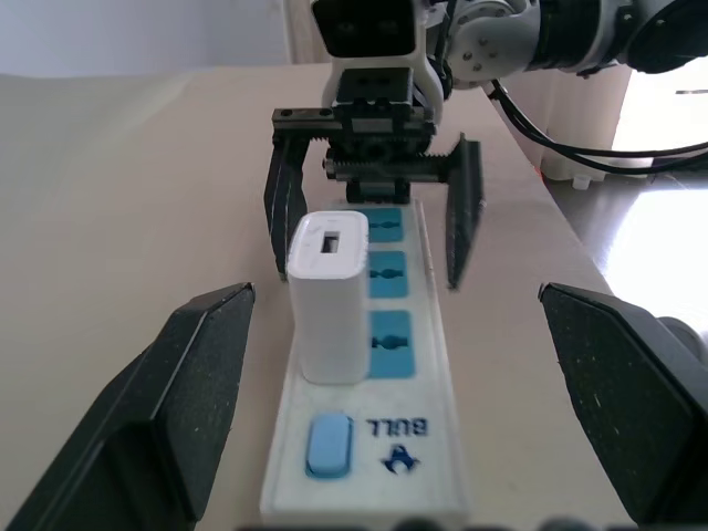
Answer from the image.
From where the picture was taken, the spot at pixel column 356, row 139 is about 20 cm away.
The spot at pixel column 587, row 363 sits 8 cm from the camera.
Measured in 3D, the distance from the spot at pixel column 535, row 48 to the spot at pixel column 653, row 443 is 27 cm.
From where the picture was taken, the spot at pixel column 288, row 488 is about 12 cm away.
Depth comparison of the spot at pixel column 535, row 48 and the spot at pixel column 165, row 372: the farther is the spot at pixel column 535, row 48.
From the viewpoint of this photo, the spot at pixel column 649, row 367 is 6 cm away.
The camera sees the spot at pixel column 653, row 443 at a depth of 6 cm.
